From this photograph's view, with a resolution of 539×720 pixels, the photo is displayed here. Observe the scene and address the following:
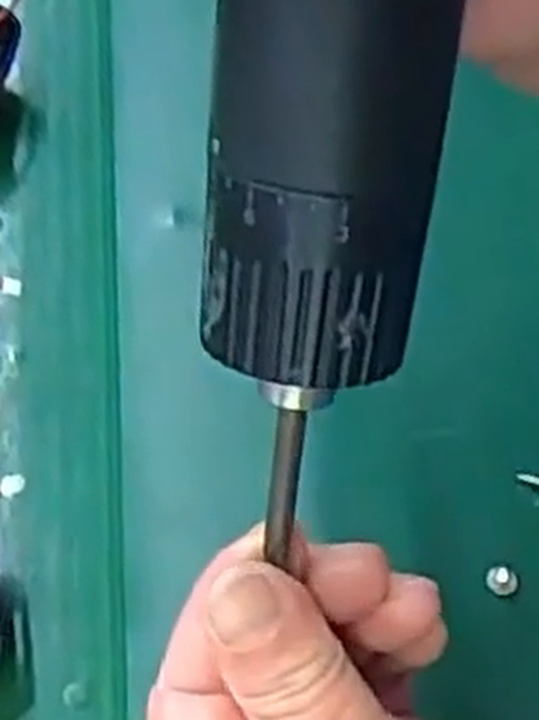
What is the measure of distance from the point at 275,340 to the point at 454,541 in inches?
5.70

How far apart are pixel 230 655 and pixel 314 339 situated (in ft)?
0.199

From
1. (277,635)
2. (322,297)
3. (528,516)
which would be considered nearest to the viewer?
(322,297)

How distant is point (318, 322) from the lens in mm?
181

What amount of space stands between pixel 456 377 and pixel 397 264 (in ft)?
0.488

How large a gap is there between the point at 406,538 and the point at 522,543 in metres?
0.030

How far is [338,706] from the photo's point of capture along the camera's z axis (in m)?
0.209

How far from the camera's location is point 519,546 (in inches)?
12.28

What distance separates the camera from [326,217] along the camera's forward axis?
17.4 centimetres

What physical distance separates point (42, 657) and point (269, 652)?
11.9cm

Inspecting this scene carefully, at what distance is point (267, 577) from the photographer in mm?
208

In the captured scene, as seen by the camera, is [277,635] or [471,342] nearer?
[277,635]

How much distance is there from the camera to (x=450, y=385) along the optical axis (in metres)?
0.325

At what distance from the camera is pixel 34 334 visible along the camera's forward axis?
346mm

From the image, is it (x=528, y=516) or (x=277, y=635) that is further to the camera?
(x=528, y=516)

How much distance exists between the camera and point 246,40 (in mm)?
171

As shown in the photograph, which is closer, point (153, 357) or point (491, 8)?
point (491, 8)

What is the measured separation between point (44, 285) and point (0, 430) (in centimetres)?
4.6

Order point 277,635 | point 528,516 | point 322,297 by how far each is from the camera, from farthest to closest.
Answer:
point 528,516 > point 277,635 > point 322,297

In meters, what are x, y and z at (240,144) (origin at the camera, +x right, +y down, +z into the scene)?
(-0.004, -0.030, 0.176)

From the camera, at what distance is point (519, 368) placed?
32.7 centimetres

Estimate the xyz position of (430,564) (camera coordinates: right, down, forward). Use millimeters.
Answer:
(41, 52, 309)

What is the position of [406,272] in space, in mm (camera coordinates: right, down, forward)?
(20, -13, 183)
